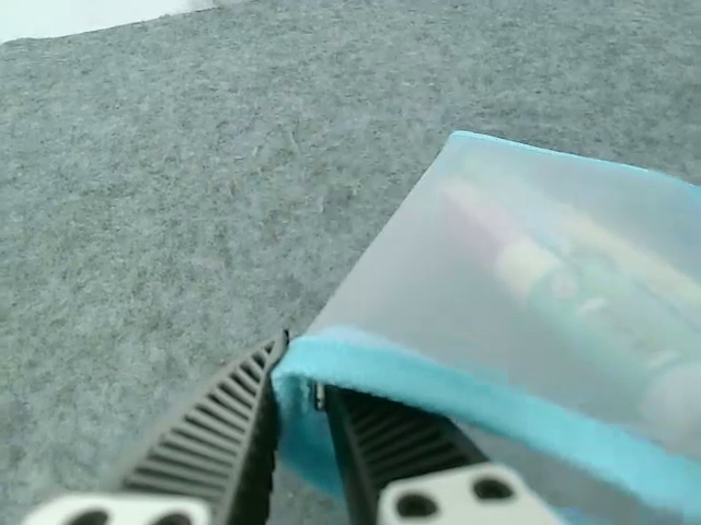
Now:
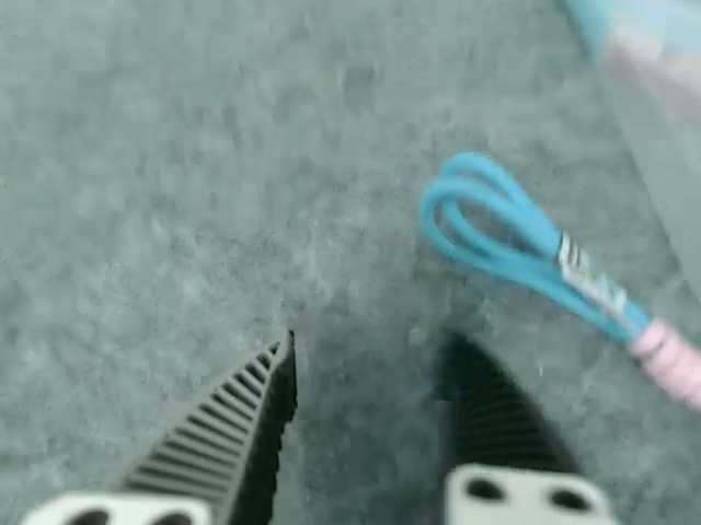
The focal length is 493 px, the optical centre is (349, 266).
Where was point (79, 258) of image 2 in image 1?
[76, 377]
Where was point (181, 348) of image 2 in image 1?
hidden
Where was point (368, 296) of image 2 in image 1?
hidden
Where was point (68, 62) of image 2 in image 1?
[66, 185]
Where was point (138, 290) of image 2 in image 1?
[130, 407]
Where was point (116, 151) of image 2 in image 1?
[111, 271]
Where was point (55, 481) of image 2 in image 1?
out of view
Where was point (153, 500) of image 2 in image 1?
on the gripper
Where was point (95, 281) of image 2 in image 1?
[91, 399]
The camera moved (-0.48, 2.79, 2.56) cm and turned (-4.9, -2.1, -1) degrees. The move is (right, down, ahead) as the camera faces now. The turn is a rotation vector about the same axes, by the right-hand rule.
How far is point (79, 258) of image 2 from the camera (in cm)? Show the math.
In image 1: (76, 377)
Lens distortion: small
Without the rotation = (76, 377) rotated by (4.9, 2.1, 1) degrees = (101, 327)
Disparity in y = 327 − 258 = 69 px
Pixels from centre = 327 − 266 = 61 px
Depth = (focal length × move down − pixels from centre × move ahead) ÷ disparity = (493 × 2.79 − 61 × 2.56) ÷ 69 = (1375.47 − 156.16) ÷ 69 = 1219.31 ÷ 69 = 17.7 cm
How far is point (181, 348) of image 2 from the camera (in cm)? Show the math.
In image 1: hidden, so can't triangulate
Depth ≈ 16.2 cm
